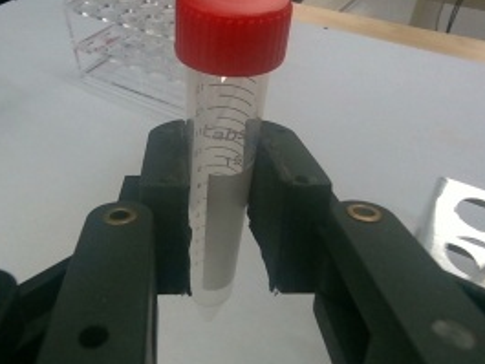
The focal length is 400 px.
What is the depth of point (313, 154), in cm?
29.4
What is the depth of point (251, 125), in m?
0.08
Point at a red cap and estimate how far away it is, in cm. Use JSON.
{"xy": [235, 10], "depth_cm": 6.4}
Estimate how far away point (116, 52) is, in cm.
35.4
